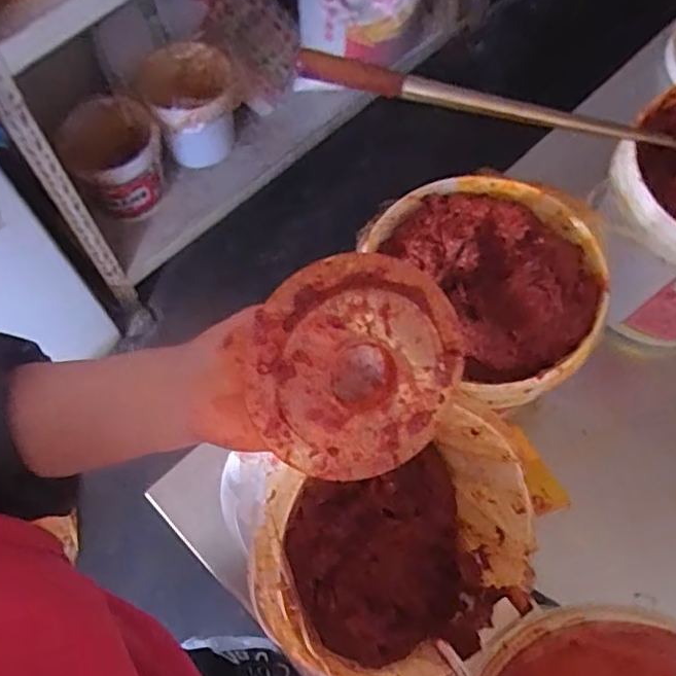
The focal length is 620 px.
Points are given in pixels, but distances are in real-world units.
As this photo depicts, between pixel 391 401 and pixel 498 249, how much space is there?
37.2 centimetres

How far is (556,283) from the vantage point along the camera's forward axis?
0.631 meters

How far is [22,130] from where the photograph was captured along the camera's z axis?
119.4 centimetres

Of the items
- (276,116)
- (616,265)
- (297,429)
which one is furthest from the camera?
(276,116)

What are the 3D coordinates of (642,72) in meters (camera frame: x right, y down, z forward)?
(0.541, -0.466, 1.196)

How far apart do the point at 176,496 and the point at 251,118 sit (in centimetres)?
133.8

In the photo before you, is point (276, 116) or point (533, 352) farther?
point (276, 116)

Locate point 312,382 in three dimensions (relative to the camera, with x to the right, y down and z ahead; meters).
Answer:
(-0.013, 0.022, 0.290)

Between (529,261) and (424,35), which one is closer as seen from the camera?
(529,261)

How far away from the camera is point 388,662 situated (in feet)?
1.628

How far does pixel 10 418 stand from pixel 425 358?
0.214 metres

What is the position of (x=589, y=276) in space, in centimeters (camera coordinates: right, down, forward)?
(24.5, -5.7, 63.3)

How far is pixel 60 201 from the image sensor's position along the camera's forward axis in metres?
1.360

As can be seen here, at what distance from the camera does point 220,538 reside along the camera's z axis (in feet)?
2.342

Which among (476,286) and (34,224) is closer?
(476,286)

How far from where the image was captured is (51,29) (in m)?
1.104

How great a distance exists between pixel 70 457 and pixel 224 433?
8.7 cm

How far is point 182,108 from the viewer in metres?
1.667

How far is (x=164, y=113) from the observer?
1662mm

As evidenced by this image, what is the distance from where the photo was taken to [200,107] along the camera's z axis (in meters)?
1.618

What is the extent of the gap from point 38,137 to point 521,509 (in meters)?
1.135

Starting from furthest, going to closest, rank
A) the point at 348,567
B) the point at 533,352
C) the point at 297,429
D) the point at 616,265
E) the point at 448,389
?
the point at 616,265
the point at 533,352
the point at 348,567
the point at 448,389
the point at 297,429

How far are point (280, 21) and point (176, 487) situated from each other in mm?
1891
